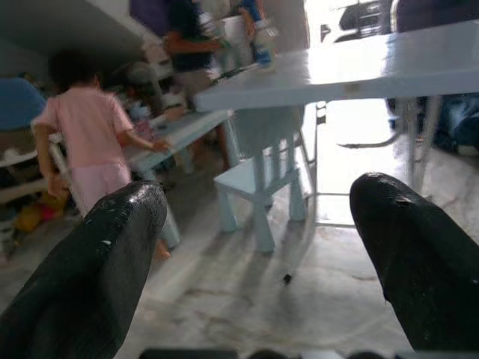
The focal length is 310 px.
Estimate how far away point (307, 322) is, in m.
0.96
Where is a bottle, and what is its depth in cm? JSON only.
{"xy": [265, 44], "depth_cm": 87.3}
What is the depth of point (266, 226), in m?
1.23
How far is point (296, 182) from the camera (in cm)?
133.8
